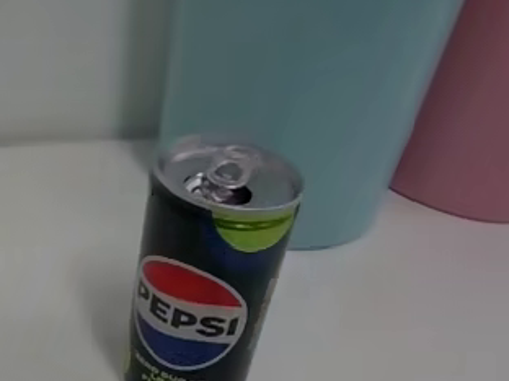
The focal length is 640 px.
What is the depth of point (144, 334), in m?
0.241
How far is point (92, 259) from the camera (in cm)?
34.1
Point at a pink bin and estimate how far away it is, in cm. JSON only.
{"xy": [496, 122], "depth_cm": 39.8}
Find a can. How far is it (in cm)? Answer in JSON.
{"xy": [216, 235], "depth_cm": 20.4}
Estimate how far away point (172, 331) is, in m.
0.230
